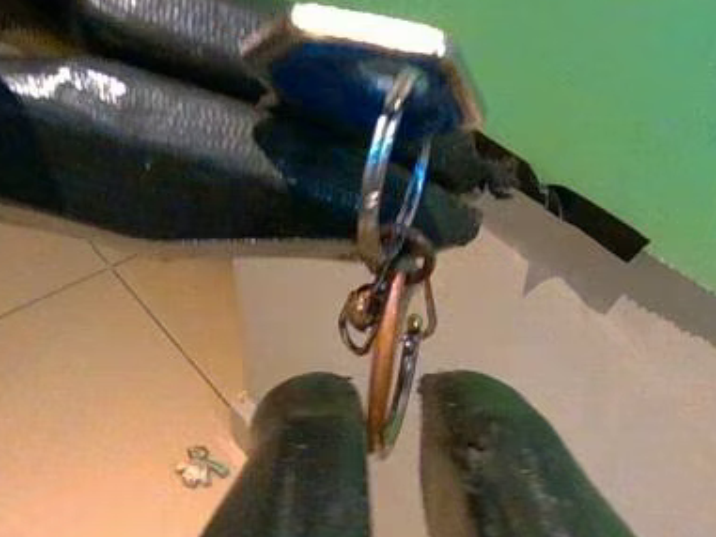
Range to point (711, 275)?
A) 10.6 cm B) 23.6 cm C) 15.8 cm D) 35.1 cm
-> D
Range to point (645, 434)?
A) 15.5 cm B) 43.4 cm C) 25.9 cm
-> B
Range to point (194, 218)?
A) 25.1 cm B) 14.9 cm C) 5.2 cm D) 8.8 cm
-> D
